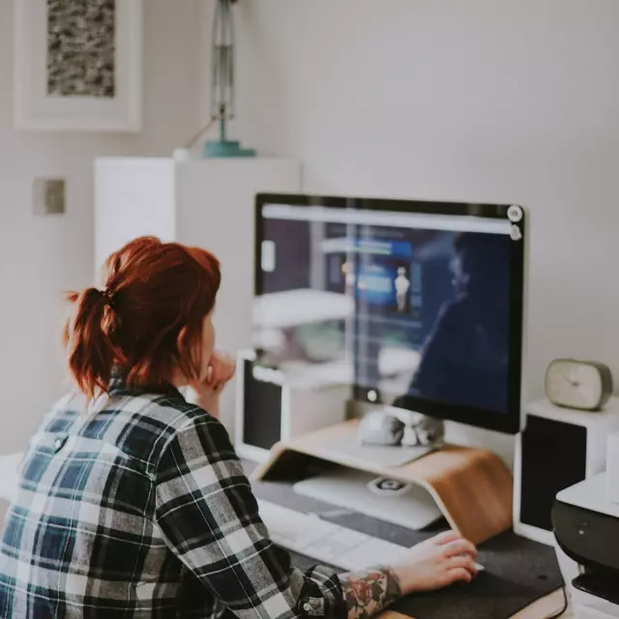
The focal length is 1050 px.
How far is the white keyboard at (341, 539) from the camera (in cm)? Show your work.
Edges: (258, 503), (404, 555)
Physical size ≈ 27.3 cm
Size in pixels = √((404 − 258)² + (555 − 503)²) = 155 px
Distance = focal length × physical size / size in pixels = 1050 × 27.3 / 155 = 184.9 cm
